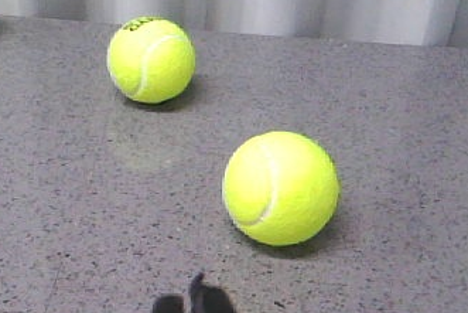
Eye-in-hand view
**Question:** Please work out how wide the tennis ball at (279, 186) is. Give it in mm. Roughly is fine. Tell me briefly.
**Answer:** The tennis ball at (279, 186) has a width of 65 mm.

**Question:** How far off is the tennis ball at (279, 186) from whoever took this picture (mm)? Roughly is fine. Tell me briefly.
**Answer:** The tennis ball at (279, 186) is at a depth of 378 mm.

